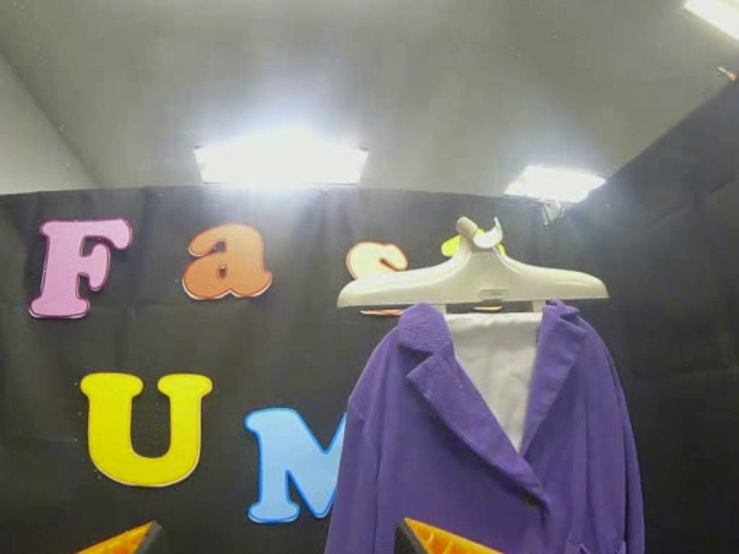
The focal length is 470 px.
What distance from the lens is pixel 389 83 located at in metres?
2.34

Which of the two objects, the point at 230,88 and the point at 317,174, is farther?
the point at 317,174

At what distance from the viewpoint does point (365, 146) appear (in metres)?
2.93

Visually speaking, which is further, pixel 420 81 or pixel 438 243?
pixel 420 81

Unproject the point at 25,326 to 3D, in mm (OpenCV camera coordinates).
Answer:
(-807, 116, 904)

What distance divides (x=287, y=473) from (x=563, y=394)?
0.68 metres

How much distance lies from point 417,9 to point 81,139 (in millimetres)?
1931

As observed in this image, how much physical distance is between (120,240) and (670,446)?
139.9 centimetres

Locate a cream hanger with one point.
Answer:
(473, 284)

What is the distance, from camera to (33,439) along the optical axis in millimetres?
797

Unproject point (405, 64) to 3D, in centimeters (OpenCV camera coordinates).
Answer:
(23.2, -124.0, 219.9)

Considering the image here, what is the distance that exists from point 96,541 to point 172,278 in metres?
0.74

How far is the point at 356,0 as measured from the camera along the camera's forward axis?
1.71m

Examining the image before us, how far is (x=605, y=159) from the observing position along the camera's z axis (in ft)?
10.63

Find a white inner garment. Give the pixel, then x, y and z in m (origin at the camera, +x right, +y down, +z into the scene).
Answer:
[502, 366], at (0.163, 0.118, 0.548)

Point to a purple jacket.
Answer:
[483,482]

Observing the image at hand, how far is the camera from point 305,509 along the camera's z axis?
91.9cm

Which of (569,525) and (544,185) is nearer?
(569,525)

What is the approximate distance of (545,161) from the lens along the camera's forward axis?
3.25 m

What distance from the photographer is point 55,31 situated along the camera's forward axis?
55.05 inches
